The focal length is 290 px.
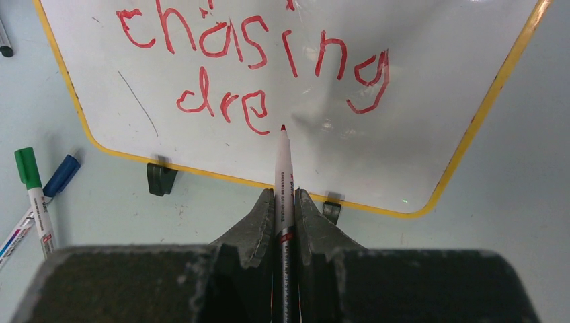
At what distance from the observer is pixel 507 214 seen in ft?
0.807

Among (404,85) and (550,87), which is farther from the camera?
(550,87)

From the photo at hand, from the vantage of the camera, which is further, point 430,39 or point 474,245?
point 474,245

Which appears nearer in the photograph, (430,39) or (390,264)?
(390,264)

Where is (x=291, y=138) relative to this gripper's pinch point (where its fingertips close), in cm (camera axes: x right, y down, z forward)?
(0.3, -3.5, 6.9)

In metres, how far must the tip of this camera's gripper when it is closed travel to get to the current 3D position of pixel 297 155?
0.080

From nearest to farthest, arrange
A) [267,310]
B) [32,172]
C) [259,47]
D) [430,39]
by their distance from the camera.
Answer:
[267,310], [430,39], [259,47], [32,172]

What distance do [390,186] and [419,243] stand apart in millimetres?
64

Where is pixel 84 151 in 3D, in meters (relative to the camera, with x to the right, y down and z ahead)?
(-0.204, -0.012, 0.288)

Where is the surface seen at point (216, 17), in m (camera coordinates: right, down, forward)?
(-0.043, -0.089, 0.176)

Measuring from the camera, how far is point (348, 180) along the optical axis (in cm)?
23.0

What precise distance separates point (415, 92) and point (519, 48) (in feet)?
0.183

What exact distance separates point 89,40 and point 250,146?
13.5 centimetres

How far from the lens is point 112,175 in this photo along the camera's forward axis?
27.9 centimetres

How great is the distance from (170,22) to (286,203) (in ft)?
0.467

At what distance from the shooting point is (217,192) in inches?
10.56

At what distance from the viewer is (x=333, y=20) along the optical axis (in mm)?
165

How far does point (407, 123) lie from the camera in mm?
192

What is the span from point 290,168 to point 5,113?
34.1 centimetres

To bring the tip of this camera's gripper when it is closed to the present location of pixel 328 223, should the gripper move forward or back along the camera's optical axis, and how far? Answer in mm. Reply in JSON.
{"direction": "back", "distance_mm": 53}

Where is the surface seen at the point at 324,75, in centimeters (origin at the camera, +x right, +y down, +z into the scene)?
(2.4, -5.6, 18.5)

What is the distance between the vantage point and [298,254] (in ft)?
0.335

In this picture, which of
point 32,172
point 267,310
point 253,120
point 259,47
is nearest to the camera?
point 267,310

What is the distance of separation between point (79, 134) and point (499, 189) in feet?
1.325

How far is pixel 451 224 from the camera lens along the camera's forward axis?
247 mm

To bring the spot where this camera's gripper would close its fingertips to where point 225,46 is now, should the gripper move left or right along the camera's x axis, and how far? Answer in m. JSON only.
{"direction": "left", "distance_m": 0.039}

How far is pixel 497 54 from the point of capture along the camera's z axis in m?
0.159
